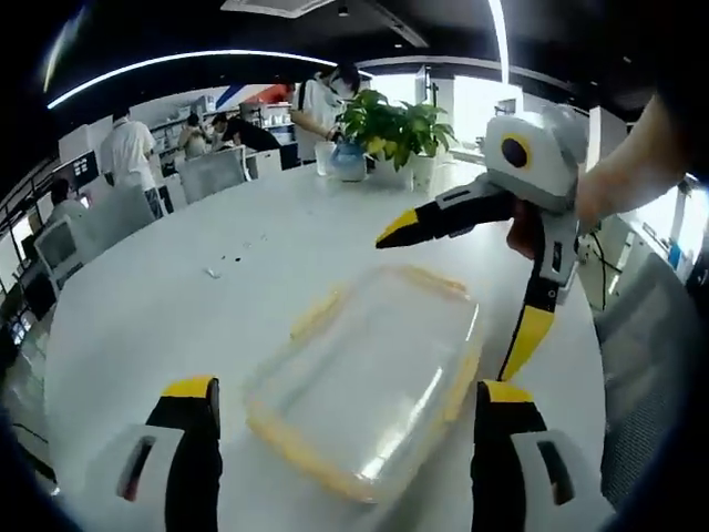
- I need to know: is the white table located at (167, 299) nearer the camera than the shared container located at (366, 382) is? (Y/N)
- N
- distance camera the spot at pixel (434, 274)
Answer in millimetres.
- 331 mm
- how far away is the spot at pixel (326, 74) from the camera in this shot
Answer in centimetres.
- 115.8 cm
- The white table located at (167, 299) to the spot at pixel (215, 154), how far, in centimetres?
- 163.6 cm
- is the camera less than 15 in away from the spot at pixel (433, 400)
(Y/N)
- Y
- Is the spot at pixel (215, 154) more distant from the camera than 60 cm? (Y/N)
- Y
